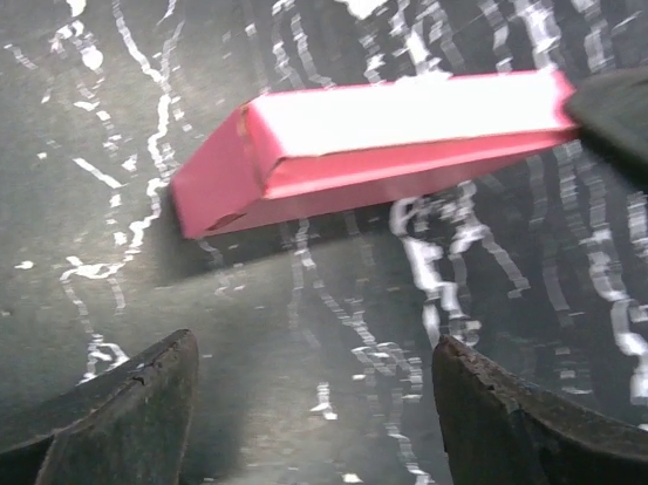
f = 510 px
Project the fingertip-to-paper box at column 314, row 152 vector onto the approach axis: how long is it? About 0.027 meters.
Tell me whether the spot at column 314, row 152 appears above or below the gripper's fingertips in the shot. Above.
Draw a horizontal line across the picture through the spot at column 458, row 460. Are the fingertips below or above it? Above.
